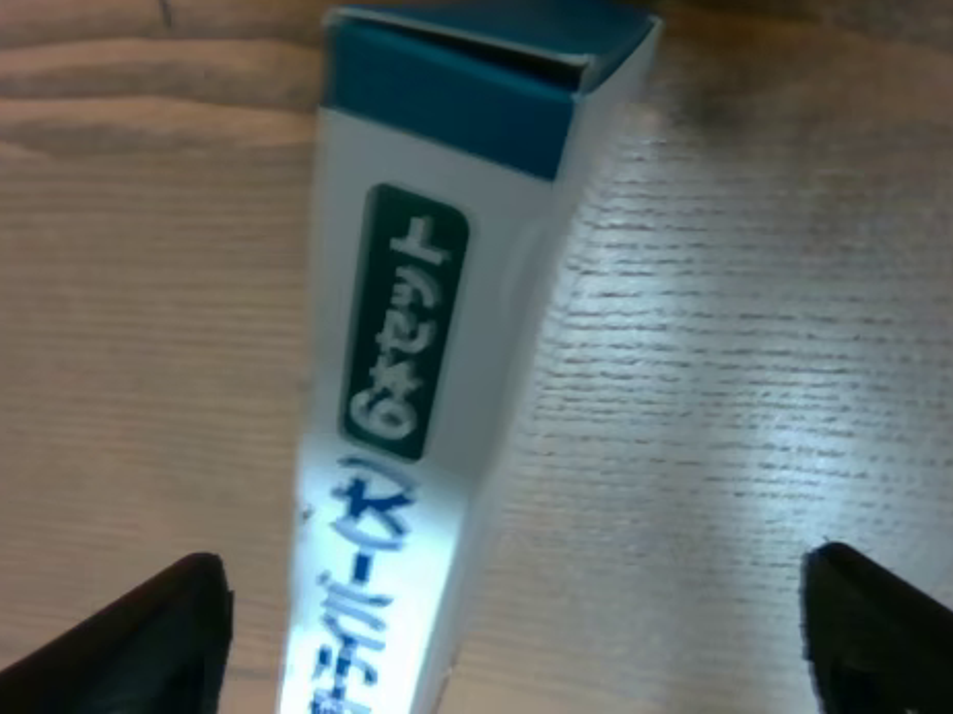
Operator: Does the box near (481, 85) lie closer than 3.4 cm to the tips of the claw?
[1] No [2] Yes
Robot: 1
